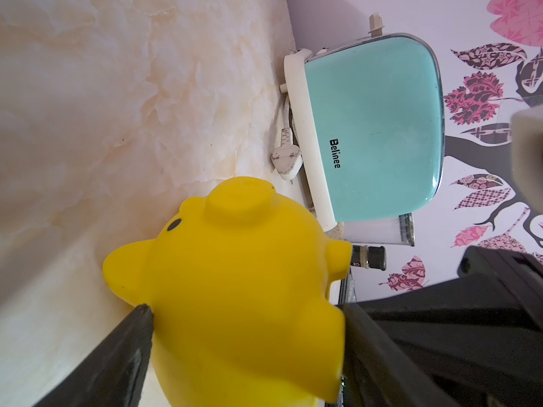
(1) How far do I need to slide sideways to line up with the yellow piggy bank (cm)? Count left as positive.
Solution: 0.3
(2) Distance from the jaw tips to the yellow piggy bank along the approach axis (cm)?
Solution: 0.5
